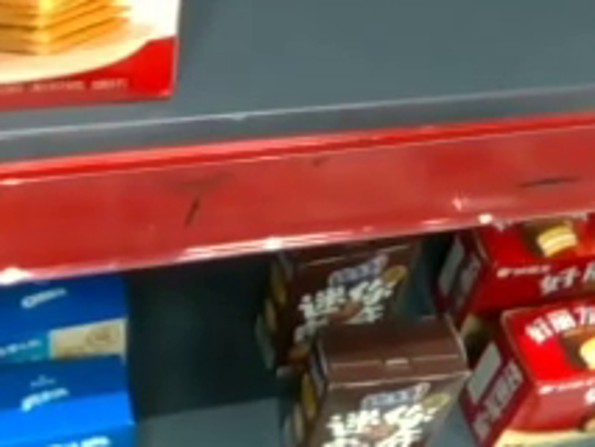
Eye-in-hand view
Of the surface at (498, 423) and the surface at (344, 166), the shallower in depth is the surface at (344, 166).
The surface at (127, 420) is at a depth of 55.8 cm.
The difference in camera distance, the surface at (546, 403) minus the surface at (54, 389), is 10.9 cm.
